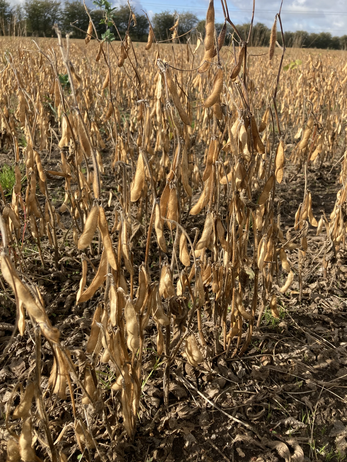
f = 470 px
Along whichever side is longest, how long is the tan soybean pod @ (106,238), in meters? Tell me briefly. I'd say 0.053 m.
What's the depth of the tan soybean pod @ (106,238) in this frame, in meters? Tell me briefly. The depth is 0.394 m.
